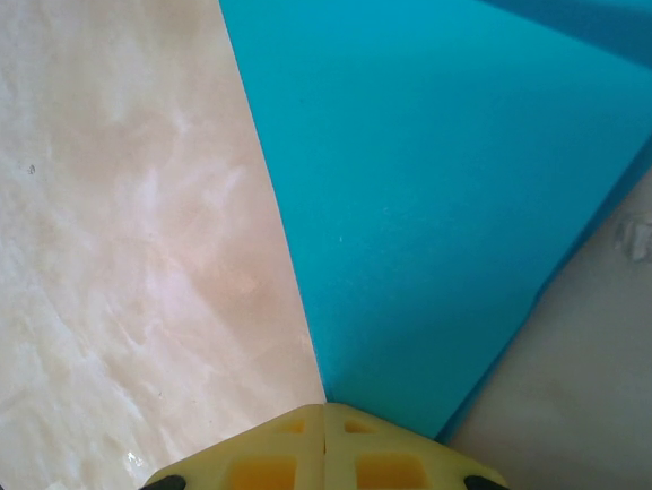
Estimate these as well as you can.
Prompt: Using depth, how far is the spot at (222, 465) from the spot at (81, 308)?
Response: The actual distance between the spot at (222, 465) and the spot at (81, 308) is close to 10.7 cm.

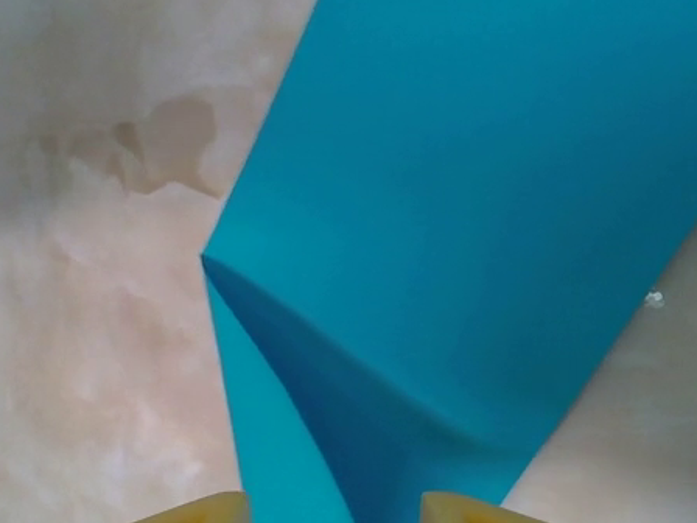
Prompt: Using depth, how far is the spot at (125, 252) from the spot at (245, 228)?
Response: The actual distance between the spot at (125, 252) and the spot at (245, 228) is close to 4.6 cm.

